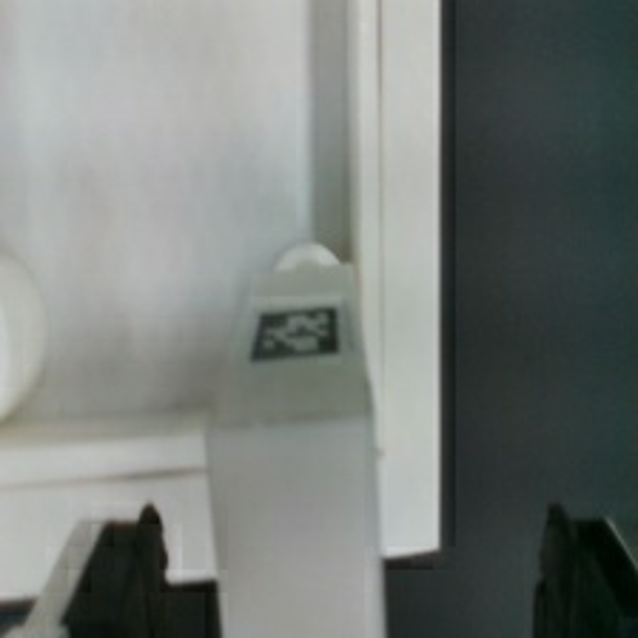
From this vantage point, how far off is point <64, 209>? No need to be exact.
roughly 17 cm
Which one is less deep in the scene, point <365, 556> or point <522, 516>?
point <365, 556>
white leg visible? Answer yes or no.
yes
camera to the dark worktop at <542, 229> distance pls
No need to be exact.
roughly 19 cm
